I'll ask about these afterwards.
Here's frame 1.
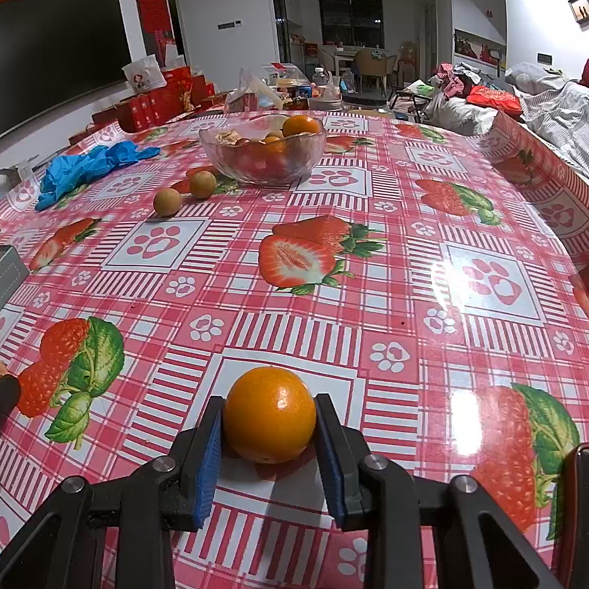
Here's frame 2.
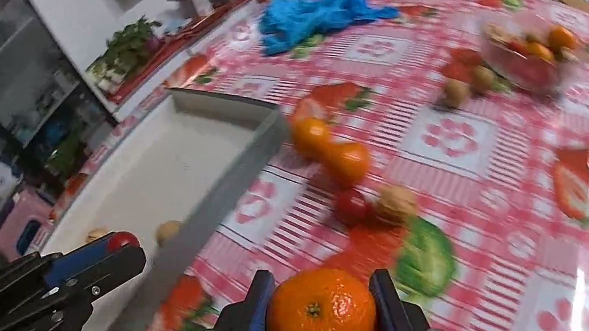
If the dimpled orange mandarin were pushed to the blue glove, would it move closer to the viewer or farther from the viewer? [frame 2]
Farther
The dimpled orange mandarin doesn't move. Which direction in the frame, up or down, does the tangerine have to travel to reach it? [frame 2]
Down
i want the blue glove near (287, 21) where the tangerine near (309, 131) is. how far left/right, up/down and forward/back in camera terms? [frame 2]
4.2 centimetres to the right, 22.6 centimetres down, 17.9 centimetres back
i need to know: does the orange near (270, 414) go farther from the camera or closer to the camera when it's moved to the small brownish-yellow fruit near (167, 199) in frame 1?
Farther
